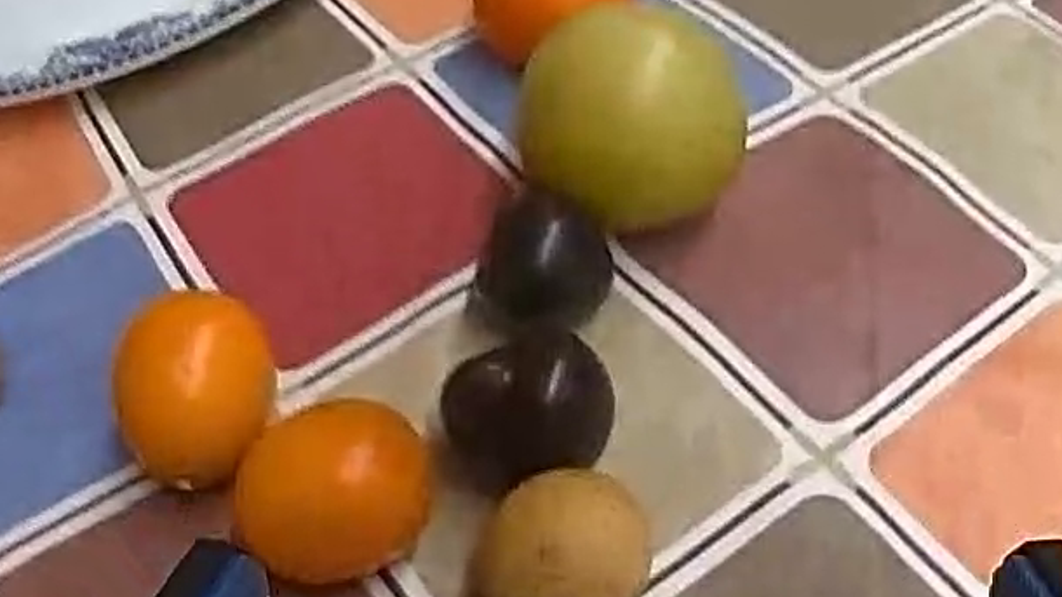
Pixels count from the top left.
Operator: In actual dimensions, is the larger yellow-green fruit at (627, 103) or the tangerine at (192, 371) shorter in length?
Robot: The tangerine
Operator: Which way across the photo must the tangerine be dragged so that it reaches the larger yellow-green fruit at (627, 103)? Answer right or left.
Robot: Right
Operator: hey, in this photo is the tan round fruit at (559, 566) on the left or right side of the tangerine?
Robot: Right
Operator: Should the tangerine go down or up in the frame in order to reach the tan round fruit at (559, 566)?
Robot: Down
